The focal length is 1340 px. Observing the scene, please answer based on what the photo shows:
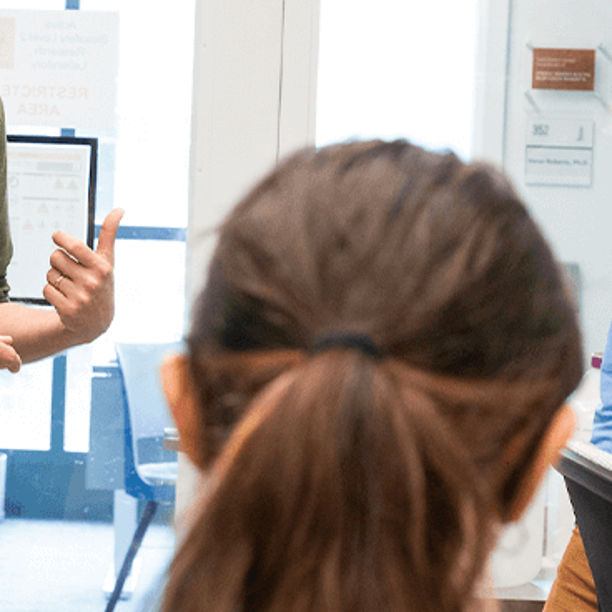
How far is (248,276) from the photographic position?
0.59 meters

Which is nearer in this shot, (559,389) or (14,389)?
(559,389)

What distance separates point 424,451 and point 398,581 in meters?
0.05

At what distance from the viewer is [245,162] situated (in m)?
3.16

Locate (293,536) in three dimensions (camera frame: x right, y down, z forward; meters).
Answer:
(-0.01, 0.09, 0.56)

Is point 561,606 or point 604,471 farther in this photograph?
point 561,606

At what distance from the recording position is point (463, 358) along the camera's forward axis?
1.92 feet

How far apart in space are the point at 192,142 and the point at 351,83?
15.9 inches

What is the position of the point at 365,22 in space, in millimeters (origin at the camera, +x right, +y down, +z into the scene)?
(140, -674, 3180)

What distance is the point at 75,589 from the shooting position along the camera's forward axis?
3188 mm

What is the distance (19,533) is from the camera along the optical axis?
10.5 ft

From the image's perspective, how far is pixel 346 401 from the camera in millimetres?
556

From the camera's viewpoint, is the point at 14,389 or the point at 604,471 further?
the point at 14,389

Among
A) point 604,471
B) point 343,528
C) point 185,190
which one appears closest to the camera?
point 343,528

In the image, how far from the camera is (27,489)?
10.5 ft

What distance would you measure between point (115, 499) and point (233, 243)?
2683mm

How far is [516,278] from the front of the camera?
60cm

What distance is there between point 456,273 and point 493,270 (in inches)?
0.9

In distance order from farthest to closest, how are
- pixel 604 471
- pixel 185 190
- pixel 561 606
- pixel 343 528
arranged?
pixel 185 190, pixel 561 606, pixel 604 471, pixel 343 528

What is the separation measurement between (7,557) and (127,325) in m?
0.62

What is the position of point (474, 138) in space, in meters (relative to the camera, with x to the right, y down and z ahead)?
(0.40, -0.40, 3.20)

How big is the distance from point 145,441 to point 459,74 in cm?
115

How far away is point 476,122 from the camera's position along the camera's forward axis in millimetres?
3203
